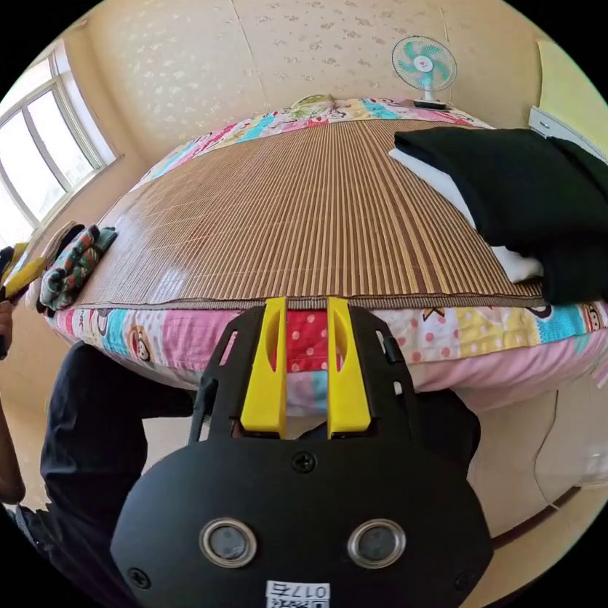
The distance from the camera to the spot at pixel (159, 160) is 136.2 cm.
In camera coordinates, the spot at pixel (305, 204) has a depth of 30.3 cm.
The camera's distance to the spot at pixel (430, 234) comes out to 21.7 cm.
